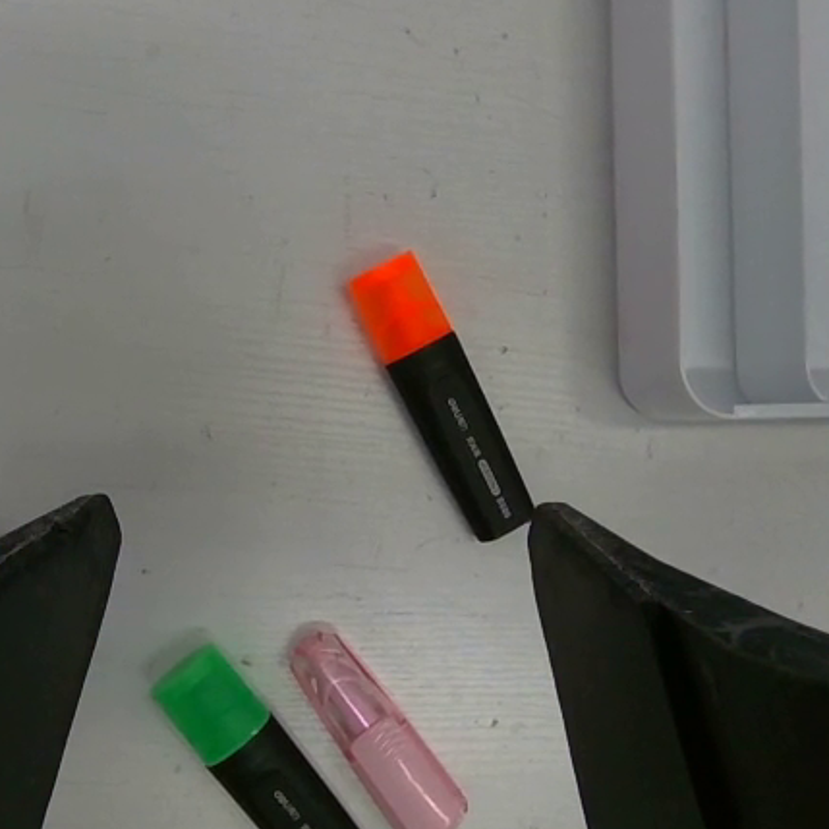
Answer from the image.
The breadth of the green cap located at (200, 694) is about 3.4 cm.
The estimated depth of the pink cap located at (420, 797) from the camera is 26.0 cm.
